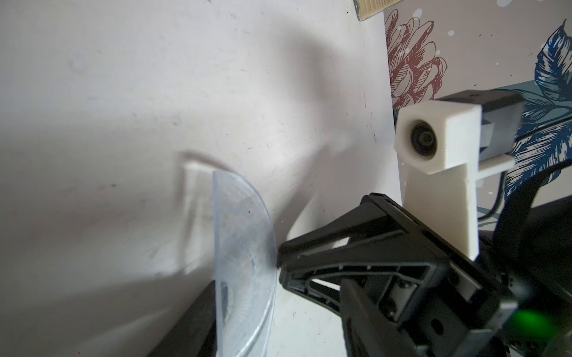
Need depth of the surface at (391, 33) from the camera. (in mm)
Answer:
It's about 516mm away.
distance from camera to the surface at (113, 161) in mm?
Answer:
Depth: 67mm.
Figure out the depth difference between the surface at (432, 15) and the closer surface at (195, 242)
(in mm)
Answer:
The gap is 370mm.
Between the surface at (391, 33) and the surface at (451, 65), what's the distance in mm?
Answer:
Best guess: 161mm.
Which is farther away in this picture, the surface at (161, 186) or the surface at (451, 65)?
Answer:
The surface at (451, 65) is further.
